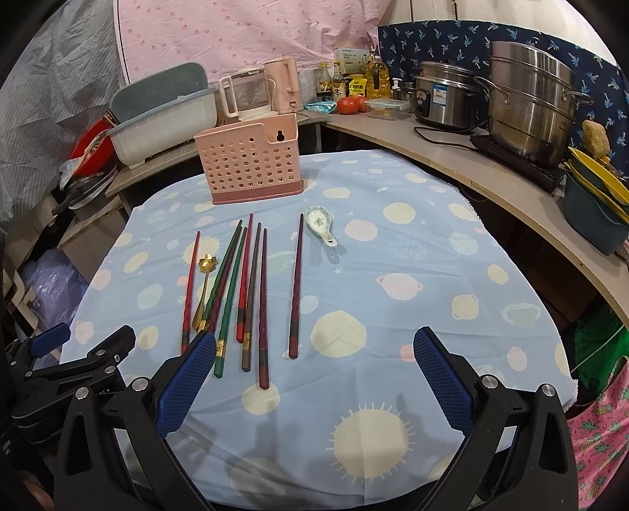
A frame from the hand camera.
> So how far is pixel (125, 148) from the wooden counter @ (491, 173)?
41.6 in
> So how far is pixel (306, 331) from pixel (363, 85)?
44.0 in
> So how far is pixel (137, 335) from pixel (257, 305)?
6.5 in
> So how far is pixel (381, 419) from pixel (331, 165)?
20.3 in
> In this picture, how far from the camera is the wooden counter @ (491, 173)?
16.8 in
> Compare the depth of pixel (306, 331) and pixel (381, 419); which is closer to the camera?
pixel (381, 419)
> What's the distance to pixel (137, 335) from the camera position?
9.3 in
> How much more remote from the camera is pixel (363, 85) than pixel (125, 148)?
12.9 in
